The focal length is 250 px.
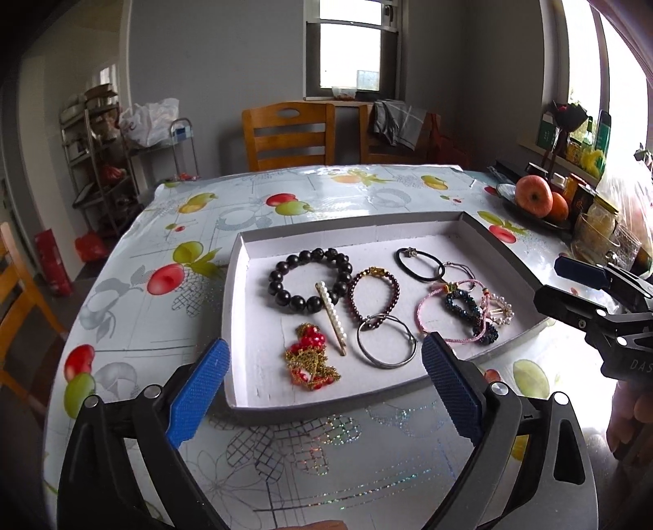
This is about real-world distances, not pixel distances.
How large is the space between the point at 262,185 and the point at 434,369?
0.46 metres

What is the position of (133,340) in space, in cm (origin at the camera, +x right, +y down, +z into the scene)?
(-18.8, 6.9, 18.4)

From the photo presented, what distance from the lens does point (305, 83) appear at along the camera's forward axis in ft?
3.32

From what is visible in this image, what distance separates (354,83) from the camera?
3.624 feet

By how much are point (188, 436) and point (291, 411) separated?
72 mm

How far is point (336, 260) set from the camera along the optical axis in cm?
26.3

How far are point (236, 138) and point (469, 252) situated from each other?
1210 mm

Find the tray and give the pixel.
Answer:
(327, 397)

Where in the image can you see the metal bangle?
(387, 342)

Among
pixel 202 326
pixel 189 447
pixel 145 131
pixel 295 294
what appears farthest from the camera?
pixel 145 131

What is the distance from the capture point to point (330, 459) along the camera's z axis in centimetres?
12.5

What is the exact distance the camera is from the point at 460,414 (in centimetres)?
6.9

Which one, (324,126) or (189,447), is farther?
(324,126)

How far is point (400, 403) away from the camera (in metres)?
0.16

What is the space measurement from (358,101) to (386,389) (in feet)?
4.36

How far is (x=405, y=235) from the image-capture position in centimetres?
31.0

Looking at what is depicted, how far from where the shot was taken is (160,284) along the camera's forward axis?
24.7 cm

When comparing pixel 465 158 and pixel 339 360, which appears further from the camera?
pixel 465 158

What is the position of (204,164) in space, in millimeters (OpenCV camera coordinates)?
(-635, -550, 1118)
